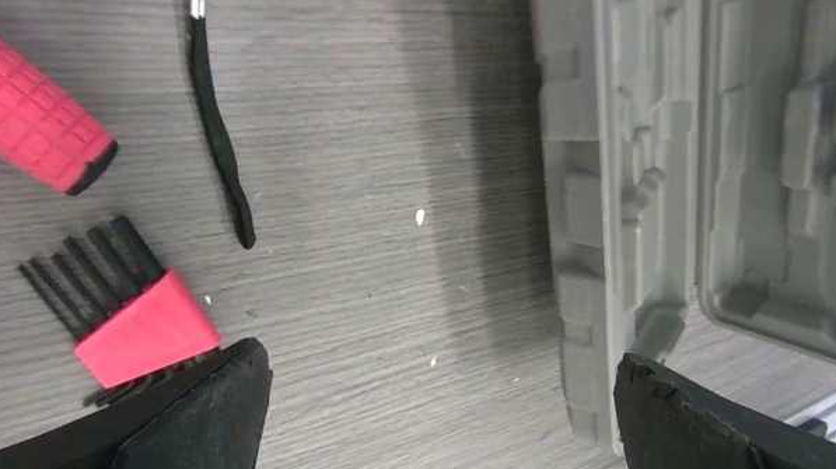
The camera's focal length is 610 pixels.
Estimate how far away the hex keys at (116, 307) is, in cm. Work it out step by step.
Physical size ≈ 3.4 cm
Edge pixels: (68, 332), (178, 277)
Size in pixels = √((178 - 68)² + (332 - 277)²) = 123 px
Depth = focal length × physical size / size in pixels = 610 × 3.4 / 123 = 16.9 cm
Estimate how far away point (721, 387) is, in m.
0.391
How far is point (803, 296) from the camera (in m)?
0.278
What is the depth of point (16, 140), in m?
0.138
